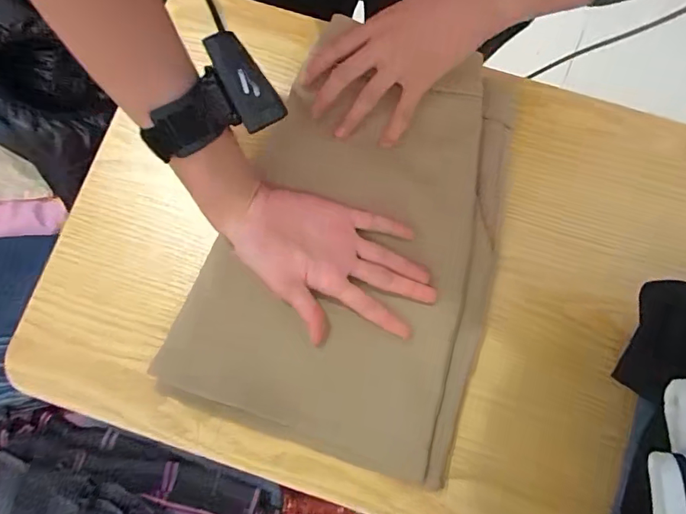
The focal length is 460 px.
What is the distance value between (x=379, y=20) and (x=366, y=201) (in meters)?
0.14

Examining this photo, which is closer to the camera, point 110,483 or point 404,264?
point 404,264

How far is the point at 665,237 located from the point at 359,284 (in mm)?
278

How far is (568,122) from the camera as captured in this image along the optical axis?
0.41 meters

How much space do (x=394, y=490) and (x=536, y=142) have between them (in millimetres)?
322

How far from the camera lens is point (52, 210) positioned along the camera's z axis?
29.27 inches

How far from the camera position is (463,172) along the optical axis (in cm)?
38.2

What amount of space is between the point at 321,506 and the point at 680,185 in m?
0.54

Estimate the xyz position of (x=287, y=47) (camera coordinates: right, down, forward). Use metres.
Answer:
(-0.056, -0.214, 0.464)

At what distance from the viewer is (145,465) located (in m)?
0.61

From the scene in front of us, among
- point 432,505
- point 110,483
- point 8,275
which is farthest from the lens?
point 8,275

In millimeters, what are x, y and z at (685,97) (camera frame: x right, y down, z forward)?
(1012, -473, 1315)

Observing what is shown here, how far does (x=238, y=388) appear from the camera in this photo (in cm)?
35.4

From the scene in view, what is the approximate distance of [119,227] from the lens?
40.6 centimetres

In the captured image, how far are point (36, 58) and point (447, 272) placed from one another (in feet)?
2.17

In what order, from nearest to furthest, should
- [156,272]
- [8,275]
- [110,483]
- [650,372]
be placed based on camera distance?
[650,372] < [156,272] < [110,483] < [8,275]

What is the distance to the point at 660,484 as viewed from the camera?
0.22m

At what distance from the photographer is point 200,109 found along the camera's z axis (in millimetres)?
319

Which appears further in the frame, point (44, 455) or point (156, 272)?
point (44, 455)

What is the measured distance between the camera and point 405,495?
36.0 centimetres

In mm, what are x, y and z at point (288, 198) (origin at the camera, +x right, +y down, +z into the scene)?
(-44, -47, 366)

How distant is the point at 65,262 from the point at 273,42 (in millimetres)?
286

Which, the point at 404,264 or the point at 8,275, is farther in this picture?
the point at 8,275
